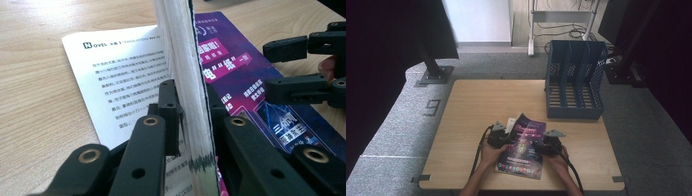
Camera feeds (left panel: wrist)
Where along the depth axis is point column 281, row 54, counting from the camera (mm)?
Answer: 189 mm
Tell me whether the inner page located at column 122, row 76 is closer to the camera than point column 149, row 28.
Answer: yes
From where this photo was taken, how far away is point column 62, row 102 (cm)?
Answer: 12.2 cm
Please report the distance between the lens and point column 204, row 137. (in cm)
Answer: 7.2 cm
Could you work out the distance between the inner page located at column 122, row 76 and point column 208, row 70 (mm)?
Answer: 74 mm
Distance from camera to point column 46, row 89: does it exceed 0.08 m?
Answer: yes
